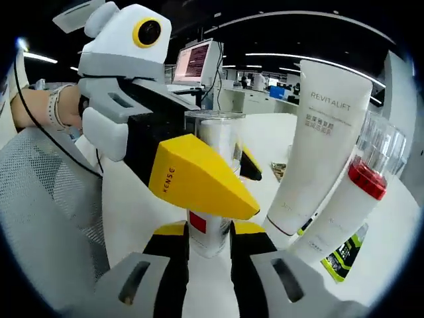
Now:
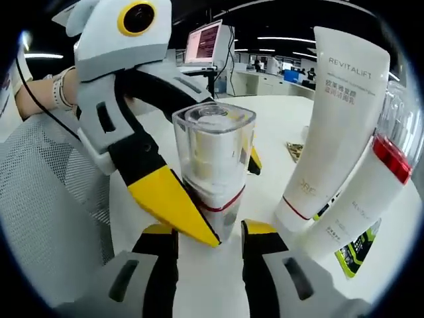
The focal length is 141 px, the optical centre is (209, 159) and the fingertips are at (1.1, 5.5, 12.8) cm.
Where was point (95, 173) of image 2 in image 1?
[82, 190]
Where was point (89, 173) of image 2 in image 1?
[77, 189]
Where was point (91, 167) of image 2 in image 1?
[79, 183]
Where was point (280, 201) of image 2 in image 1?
[265, 220]
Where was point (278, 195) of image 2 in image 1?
[263, 215]
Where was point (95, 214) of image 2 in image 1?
[84, 230]
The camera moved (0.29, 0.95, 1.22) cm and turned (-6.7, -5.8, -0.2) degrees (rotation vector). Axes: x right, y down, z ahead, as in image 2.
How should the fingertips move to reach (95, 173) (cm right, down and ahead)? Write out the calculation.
In image 1: (82, 190)
Lens distortion: too large to triangulate
Estimated depth ~ 18.6 cm
Right of the camera ~ -20.3 cm
Down from the camera ~ 2.6 cm
Offset = (right, down, depth) - fingertips = (-20.3, 2.6, 18.6) - (1.1, 5.5, 12.8) = (-21.4, -2.9, 5.8) cm
Between the fingers? no
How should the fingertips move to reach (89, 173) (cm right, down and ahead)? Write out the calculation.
In image 1: (77, 189)
Lens distortion: too large to triangulate
Estimated depth ~ 17.8 cm
Right of the camera ~ -21.0 cm
Down from the camera ~ 2.5 cm
Offset = (right, down, depth) - fingertips = (-21.0, 2.5, 17.8) - (1.1, 5.5, 12.8) = (-22.1, -3.0, 5.0) cm
Between the fingers? no
